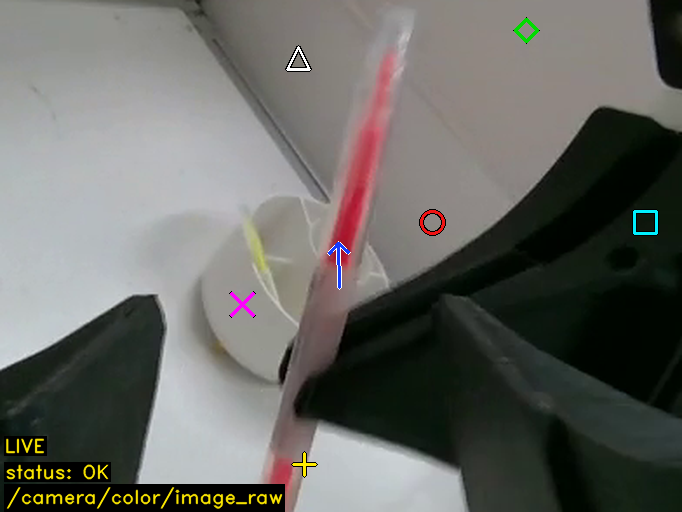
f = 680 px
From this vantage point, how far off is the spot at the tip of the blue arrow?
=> about 14.2 cm
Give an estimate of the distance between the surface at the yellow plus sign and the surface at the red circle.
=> about 66.4 cm
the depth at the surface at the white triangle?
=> about 86.2 cm
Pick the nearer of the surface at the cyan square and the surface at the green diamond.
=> the surface at the cyan square
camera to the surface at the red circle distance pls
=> about 80.9 cm
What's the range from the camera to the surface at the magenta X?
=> about 53.1 cm
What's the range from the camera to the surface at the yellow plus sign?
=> about 16.2 cm
